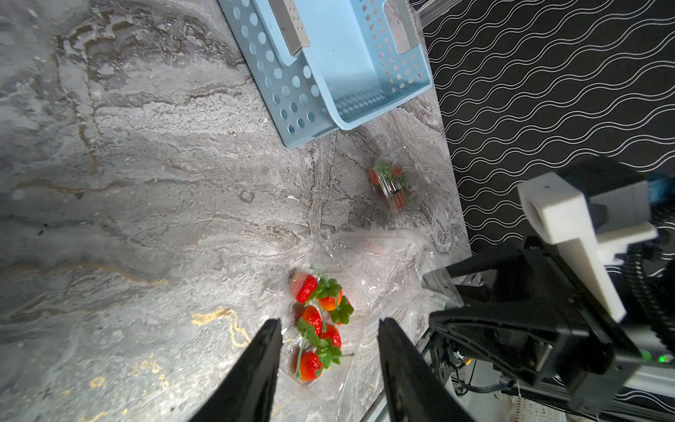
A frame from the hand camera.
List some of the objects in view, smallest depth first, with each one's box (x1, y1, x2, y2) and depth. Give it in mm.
- red strawberry: [300, 352, 323, 381]; 213 mm
- red strawberry: [301, 306, 322, 336]; 223 mm
- red strawberry: [296, 274, 318, 303]; 232 mm
- red strawberry: [318, 290, 343, 311]; 234 mm
- red strawberry: [320, 324, 341, 349]; 236 mm
- red strawberry: [391, 191, 407, 209]; 373 mm
- blue plastic basket: [219, 0, 432, 148]; 374 mm

